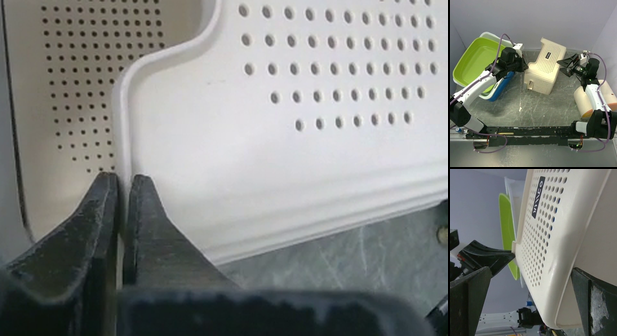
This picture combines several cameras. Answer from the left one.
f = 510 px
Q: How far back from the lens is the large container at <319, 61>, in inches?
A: Around 7.6 inches.
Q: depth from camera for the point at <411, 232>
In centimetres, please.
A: Around 57.2 centimetres.
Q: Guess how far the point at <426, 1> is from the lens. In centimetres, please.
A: Around 23.5 centimetres.
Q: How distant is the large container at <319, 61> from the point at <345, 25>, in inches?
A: Around 0.8 inches.
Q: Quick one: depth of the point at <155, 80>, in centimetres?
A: Around 15.2 centimetres.
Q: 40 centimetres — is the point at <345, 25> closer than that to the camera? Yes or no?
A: Yes.
